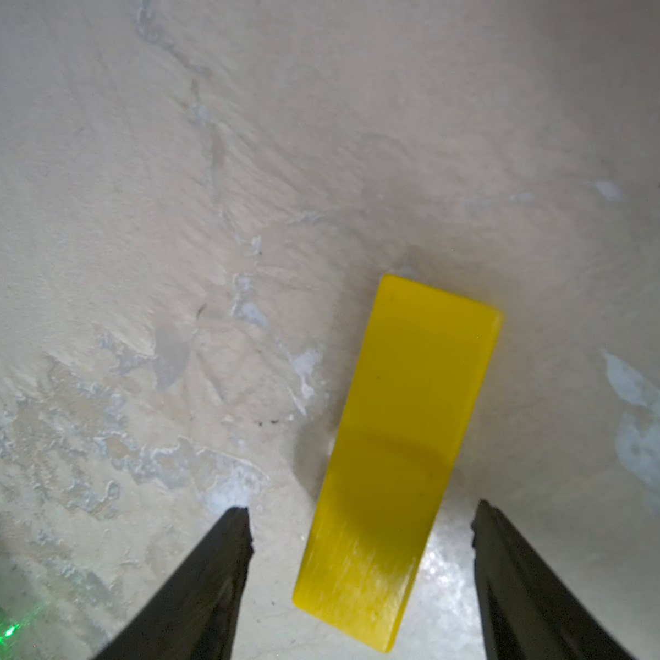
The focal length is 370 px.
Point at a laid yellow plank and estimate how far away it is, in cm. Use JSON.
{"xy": [431, 335], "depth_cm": 8.7}
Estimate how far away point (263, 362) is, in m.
0.116
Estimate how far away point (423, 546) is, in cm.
9.4
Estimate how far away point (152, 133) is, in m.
0.118
